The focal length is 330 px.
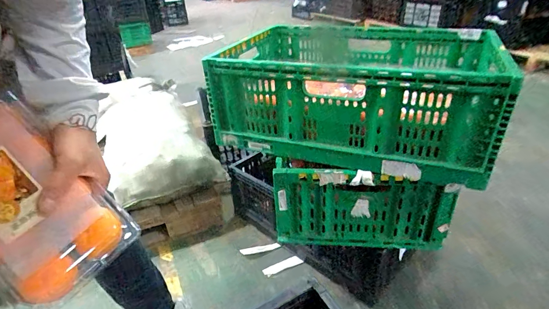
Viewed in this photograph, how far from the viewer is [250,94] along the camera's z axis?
69.6cm

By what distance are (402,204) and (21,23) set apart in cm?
70.3

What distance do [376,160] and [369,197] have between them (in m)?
0.10

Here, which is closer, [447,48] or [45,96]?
[45,96]

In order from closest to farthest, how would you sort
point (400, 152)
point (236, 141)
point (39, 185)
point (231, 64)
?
point (39, 185) < point (400, 152) < point (231, 64) < point (236, 141)

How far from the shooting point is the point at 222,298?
0.91 m

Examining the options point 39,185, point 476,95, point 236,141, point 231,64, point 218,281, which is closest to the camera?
point 39,185

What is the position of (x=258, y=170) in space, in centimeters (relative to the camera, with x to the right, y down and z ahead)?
(-5.6, 5.5, 114.4)

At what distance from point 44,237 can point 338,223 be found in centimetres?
55.6

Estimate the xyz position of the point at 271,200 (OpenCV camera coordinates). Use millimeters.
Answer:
(-10, 143, 1016)

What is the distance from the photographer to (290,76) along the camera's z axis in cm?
63.6

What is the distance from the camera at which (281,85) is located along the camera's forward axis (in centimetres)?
65.5

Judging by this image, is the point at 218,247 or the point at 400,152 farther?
the point at 218,247

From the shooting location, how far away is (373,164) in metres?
0.64

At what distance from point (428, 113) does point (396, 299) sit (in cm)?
53.4

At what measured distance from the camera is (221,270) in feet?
3.23

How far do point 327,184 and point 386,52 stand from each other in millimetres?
425

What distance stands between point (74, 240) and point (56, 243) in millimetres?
16

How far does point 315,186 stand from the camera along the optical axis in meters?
0.69

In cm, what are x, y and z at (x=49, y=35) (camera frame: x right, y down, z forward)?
(-26.0, -13.8, 37.7)

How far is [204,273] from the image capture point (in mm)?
978

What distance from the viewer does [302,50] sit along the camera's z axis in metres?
0.98

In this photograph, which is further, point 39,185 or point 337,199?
point 337,199
